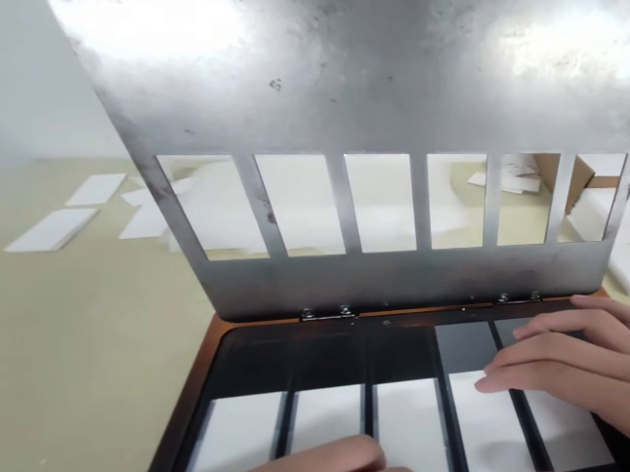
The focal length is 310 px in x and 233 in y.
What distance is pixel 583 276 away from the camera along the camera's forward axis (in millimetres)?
180

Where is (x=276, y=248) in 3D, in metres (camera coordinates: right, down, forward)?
(-0.022, 0.011, 0.218)

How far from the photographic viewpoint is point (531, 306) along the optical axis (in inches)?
7.67

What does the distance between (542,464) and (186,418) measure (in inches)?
7.97

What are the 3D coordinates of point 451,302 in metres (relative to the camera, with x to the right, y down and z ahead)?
(0.095, 0.064, 0.211)

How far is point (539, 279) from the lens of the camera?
0.188 metres

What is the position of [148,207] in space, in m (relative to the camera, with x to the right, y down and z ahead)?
(-0.159, -0.033, 0.434)

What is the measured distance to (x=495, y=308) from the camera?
20.2 centimetres

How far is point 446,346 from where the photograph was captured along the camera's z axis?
0.189m

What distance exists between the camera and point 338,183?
19.3 centimetres

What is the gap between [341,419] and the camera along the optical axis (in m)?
0.168

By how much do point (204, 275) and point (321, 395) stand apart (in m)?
0.123

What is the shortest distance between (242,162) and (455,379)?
20.7cm

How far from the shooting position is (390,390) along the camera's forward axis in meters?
0.173

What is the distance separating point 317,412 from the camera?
17.6 cm

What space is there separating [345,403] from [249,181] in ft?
0.580

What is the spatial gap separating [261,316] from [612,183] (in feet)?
1.234

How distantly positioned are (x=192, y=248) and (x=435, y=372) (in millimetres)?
180
